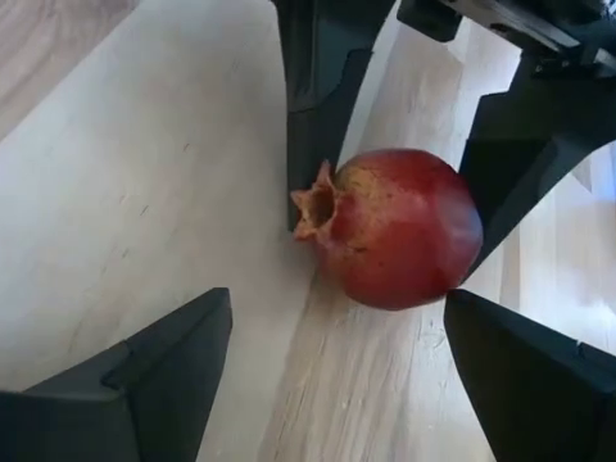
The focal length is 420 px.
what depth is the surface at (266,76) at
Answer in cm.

It's 14.8 centimeters away.

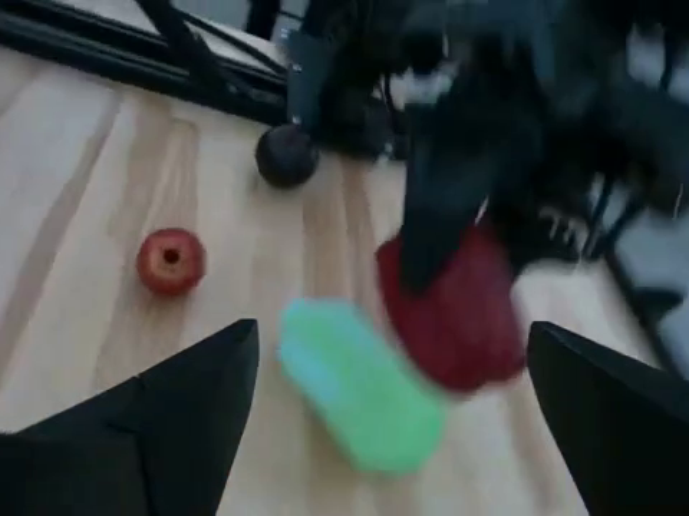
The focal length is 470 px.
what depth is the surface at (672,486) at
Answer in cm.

It's 6.4 centimeters away.

